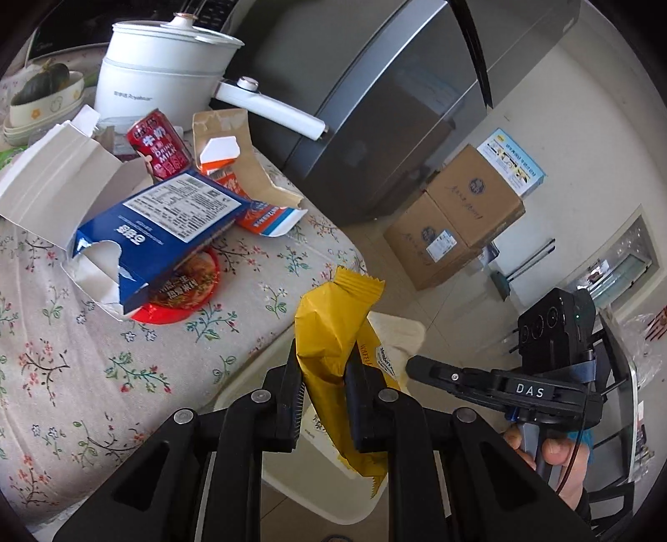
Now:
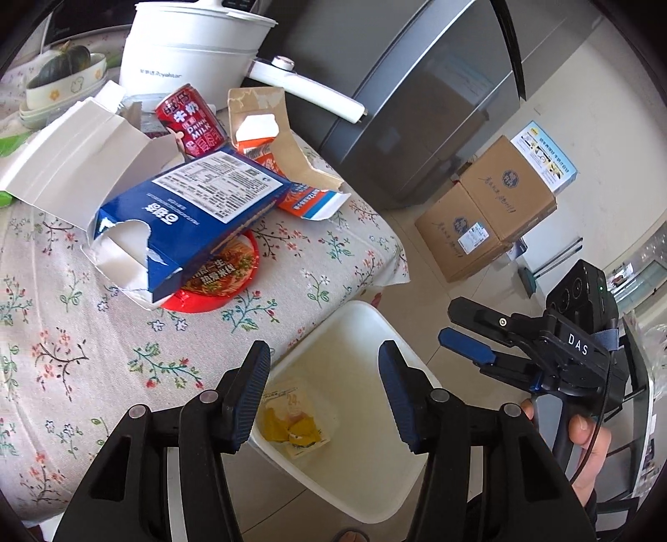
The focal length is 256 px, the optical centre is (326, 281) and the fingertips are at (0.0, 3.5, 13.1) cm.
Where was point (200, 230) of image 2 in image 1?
[164, 249]
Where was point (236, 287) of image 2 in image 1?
[198, 300]
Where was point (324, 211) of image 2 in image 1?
[281, 227]
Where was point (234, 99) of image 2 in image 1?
[198, 123]
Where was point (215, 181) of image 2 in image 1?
[179, 204]
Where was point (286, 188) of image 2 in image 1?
[246, 207]
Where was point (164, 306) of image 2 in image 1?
[134, 318]
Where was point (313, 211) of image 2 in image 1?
[271, 228]
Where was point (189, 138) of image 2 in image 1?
[157, 161]
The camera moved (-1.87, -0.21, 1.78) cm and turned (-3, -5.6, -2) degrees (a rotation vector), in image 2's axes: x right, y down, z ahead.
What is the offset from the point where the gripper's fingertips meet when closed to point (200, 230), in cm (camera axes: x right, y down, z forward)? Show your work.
Same point in image 1: (164, 249)
Lens distortion: too large to triangulate
Depth ≈ 14.7 cm
Right of the camera ≈ -8.0 cm
Down from the camera ≈ -3.2 cm
From the fingertips = (right, down, depth) − fingertips = (-8.0, -3.2, 14.7) − (0.0, 3.5, 13.1) = (-8.0, -6.7, 1.6) cm
Between the fingers? no
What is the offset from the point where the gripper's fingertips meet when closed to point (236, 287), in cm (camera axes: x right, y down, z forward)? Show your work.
Same point in image 1: (198, 300)
Lens distortion: small
Corrected for the turn = (198, 300) rotated by (3, 5.6, 2) degrees = (228, 282)
Parallax in x = 228 − 236 = -8 px, too small to triangulate
Depth ≈ 18.9 cm
Right of the camera ≈ -6.9 cm
Down from the camera ≈ 0.5 cm
From the fingertips = (right, down, depth) − fingertips = (-6.9, 0.5, 18.9) − (0.0, 3.5, 13.1) = (-6.9, -3.0, 5.8) cm
Between the fingers? no
